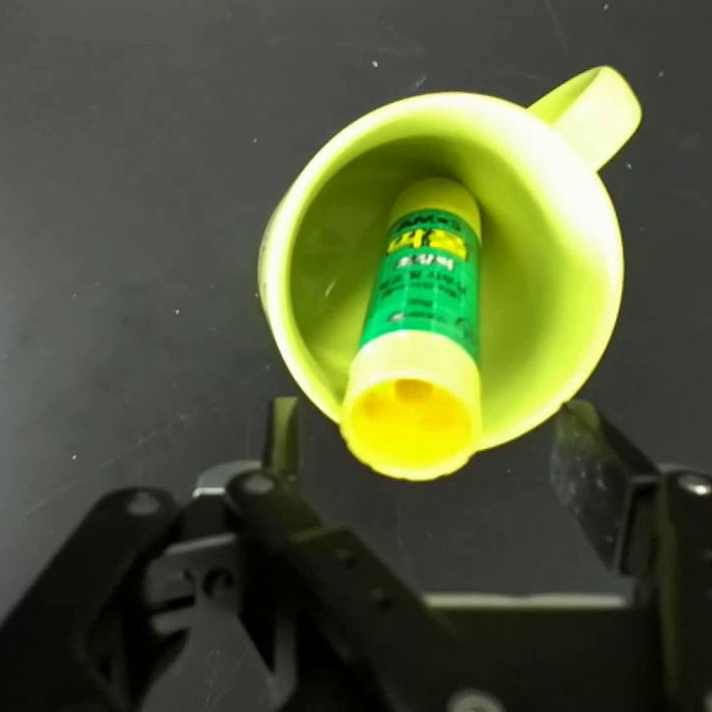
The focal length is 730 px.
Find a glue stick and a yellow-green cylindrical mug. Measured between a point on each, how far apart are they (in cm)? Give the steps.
Glue stick: at (410, 418), depth ≈ 16.3 cm
Yellow-green cylindrical mug: at (524, 154), depth ≈ 17.9 cm
Gap in the image plane ≈ 7.1 cm
Depth gap = 17.9 - 16.3 = 1.6 cm
Distance = √(gap in the image plane² + depth gap²) = √(7.1² + 1.6²) = 7.3 cm
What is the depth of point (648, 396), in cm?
28.7
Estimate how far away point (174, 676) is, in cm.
28.3
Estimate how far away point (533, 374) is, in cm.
19.1
